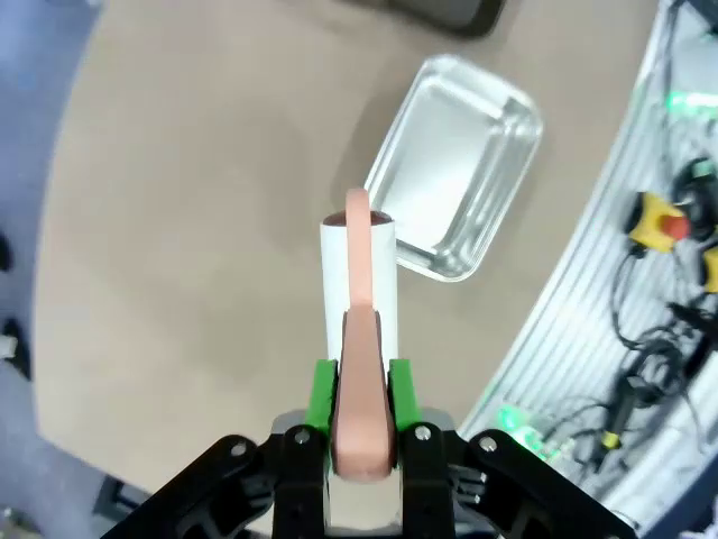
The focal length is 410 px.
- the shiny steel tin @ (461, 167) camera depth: 15.7 inches
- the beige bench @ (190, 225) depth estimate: 16.1 inches
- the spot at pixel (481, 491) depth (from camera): 3.8 inches
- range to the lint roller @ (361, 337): 6.4 inches
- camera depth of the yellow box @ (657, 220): 20.2 inches
